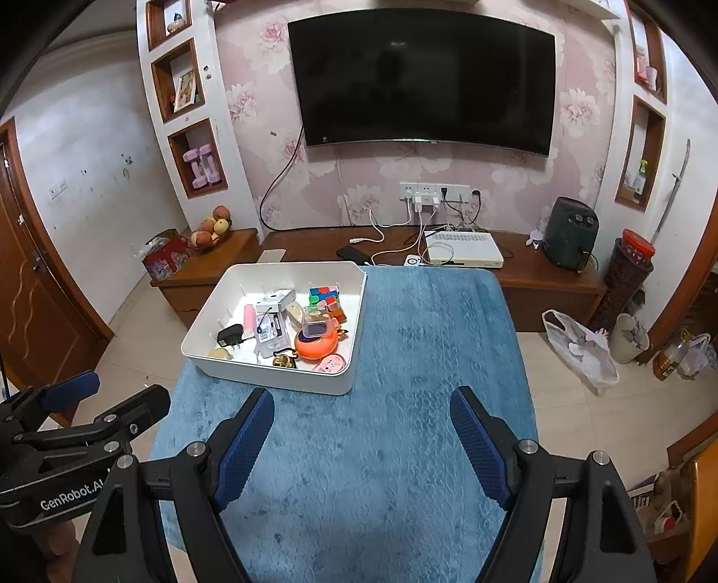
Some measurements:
Distance, the point at column 563, row 373 to the dark heater at column 570, row 233 (mm)?
Answer: 660
Distance, the blue-covered table at column 404, row 425 to the orange round case at column 316, row 345 (mm)?
Answer: 189
Distance, the point at column 365, row 156 to the black charger at column 231, row 335 (mm)?
Answer: 983
